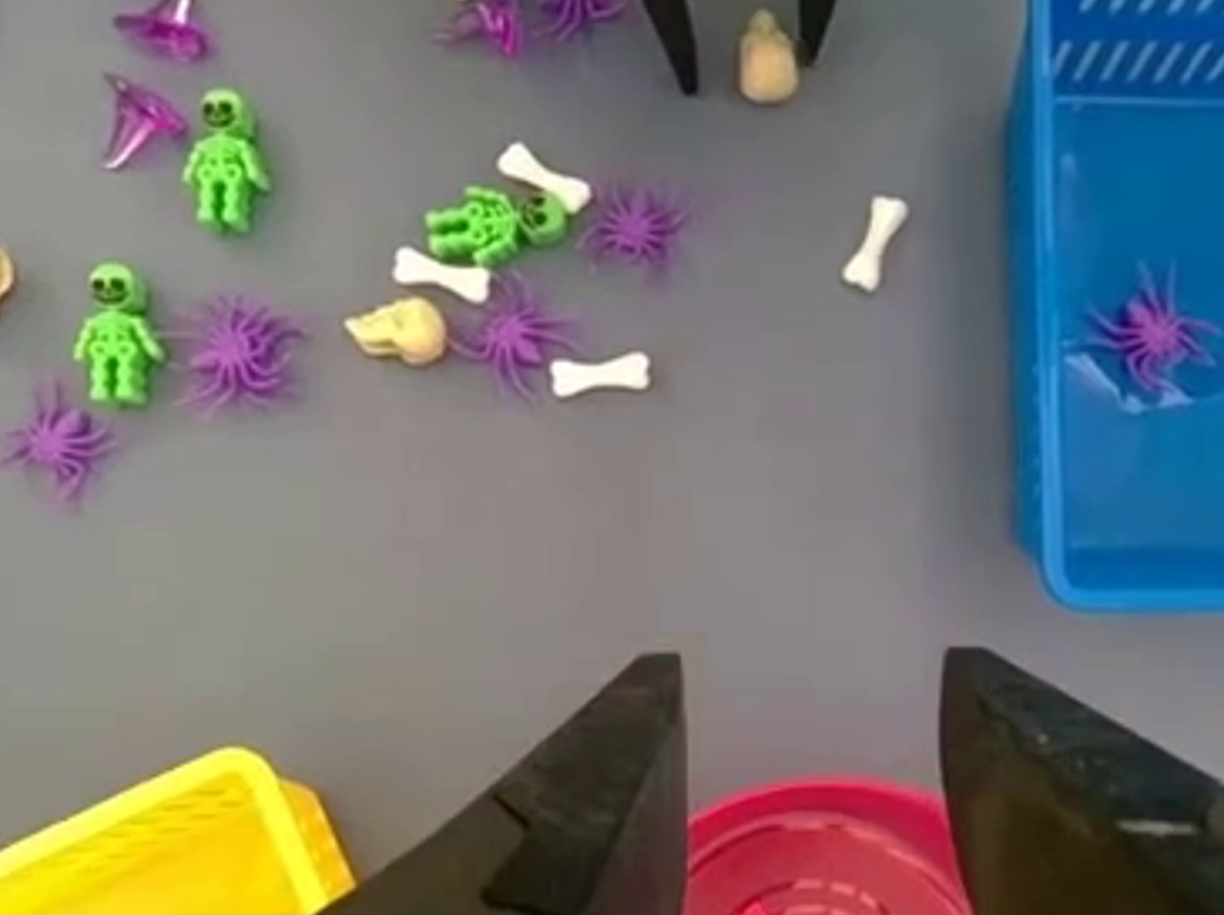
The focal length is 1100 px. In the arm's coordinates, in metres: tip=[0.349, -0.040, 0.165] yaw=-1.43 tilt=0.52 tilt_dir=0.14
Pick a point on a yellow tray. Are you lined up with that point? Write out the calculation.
Yellow tray: pixel (206, 849)
Where the gripper would land: (744, 711)
Gap right in the picture ≈ -0.132 m
Gap up in the picture ≈ -0.035 m
Picture right, in the arm's axes = (cos(yaw), sin(yaw)) = (cos(-1.43), sin(-1.43)) = (0.140, -0.990)
Picture up, in the arm's axes = (-sin(yaw), cos(yaw)) = (0.990, 0.140)
Move = gap right × picture right + gap up × picture up = -0.132 × (0.140, -0.990) + (-0.035) × (0.990, 0.140) = (-0.053, 0.126) m
Goal = tip + move = (0.349, -0.040) + (-0.053, 0.126) = (0.296, 0.086) m
Distance to move = √((-0.053)² + 0.126²) = 0.137 m
Lined up (within 0.02 m)? 0.137 ≥ 0.02, so no
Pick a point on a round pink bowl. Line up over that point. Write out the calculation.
Round pink bowl: pixel (823, 849)
Where the gripper would land: (744, 711)
Gap right in the picture ≈ 0.019 m
Gap up in the picture ≈ -0.034 m
Picture right, in the arm's axes = (cos(yaw), sin(yaw)) = (cos(-1.43), sin(-1.43)) = (0.140, -0.990)
Picture up, in the arm's axes = (-sin(yaw), cos(yaw)) = (0.990, 0.140)
Move = gap right × picture right + gap up × picture up = 0.019 × (0.140, -0.990) + (-0.034) × (0.990, 0.140) = (-0.031, -0.024) m
Goal = tip + move = (0.349, -0.040) + (-0.031, -0.024) = (0.318, -0.064) m
Distance to move = √((-0.031)² + (-0.024)²) = 0.039 m
Lined up to begin with (within 0.02 m)? 0.039 ≥ 0.02, so no
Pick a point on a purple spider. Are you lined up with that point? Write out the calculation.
Purple spider: pixel (55, 447)
Where the gripper would land: (744, 711)
Gap right in the picture ≈ -0.174 m
Gap up in the picture ≈ 0.064 m
Picture right, in the arm's axes = (cos(yaw), sin(yaw)) = (cos(-1.43), sin(-1.43)) = (0.140, -0.990)
Picture up, in the arm's axes = (-sin(yaw), cos(yaw)) = (0.990, 0.140)
Move = gap right × picture right + gap up × picture up = -0.174 × (0.140, -0.990) + 0.064 × (0.990, 0.140) = (0.039, 0.181) m
Goal = tip + move = (0.349, -0.040) + (0.039, 0.181) = (0.388, 0.141) m
Distance to move = √(0.039² + 0.181²) = 0.185 m
Lined up (within 0.02 m)? 0.185 ≥ 0.02, so no
